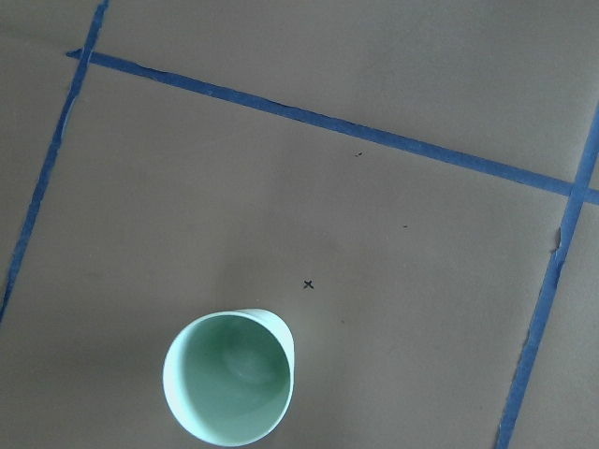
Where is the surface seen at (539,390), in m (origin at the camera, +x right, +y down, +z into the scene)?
(0.170, 0.119, 0.307)

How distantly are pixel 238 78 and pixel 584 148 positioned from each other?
26.4 centimetres

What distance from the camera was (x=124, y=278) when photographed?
34.6cm

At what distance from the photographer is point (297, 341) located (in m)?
0.328

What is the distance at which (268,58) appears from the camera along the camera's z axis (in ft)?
1.123

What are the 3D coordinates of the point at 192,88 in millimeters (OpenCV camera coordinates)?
(-87, -108, 348)

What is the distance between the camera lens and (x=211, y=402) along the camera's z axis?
279 mm

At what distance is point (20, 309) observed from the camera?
354 mm

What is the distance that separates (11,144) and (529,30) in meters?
0.423

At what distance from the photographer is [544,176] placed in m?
0.314

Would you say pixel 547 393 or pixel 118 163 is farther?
pixel 118 163

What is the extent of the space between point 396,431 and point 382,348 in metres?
0.061

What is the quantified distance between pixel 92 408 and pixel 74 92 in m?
0.258

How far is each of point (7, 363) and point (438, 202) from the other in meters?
0.368

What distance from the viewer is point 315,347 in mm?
326

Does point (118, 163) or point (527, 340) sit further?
point (118, 163)

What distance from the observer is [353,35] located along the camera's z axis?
0.336m

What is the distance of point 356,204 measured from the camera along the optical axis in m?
0.329

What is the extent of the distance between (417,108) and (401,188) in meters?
0.062

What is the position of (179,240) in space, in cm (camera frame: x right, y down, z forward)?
(-9.6, 1.4, 34.3)

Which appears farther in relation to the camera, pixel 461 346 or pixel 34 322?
pixel 34 322
